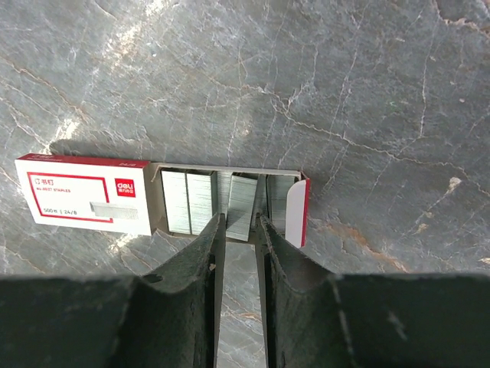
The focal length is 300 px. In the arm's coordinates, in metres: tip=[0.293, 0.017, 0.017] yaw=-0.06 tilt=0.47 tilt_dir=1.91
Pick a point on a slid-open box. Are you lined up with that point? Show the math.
Slid-open box: at (108, 195)
Spot straight below the gripper: (241, 214)
Error right in the picture ≈ -0.066 m
Error up in the picture ≈ 0.011 m
Picture right, in the arm's axes = (cos(yaw), sin(yaw)) = (cos(-0.06), sin(-0.06)) = (0.998, -0.060)
Picture up, in the arm's axes = (-sin(yaw), cos(yaw)) = (0.060, 0.998)
Move = error right · picture right + error up · picture up = -0.066 · (0.998, -0.060) + 0.011 · (0.060, 0.998) = (-0.065, 0.015) m
New position = tip + move = (0.293, 0.017) + (-0.065, 0.015) = (0.228, 0.032) m
Distance to move = √((-0.065)² + 0.015²) = 0.067 m
Lined up (within 0.02 m)? 0.067 ≥ 0.02, so no
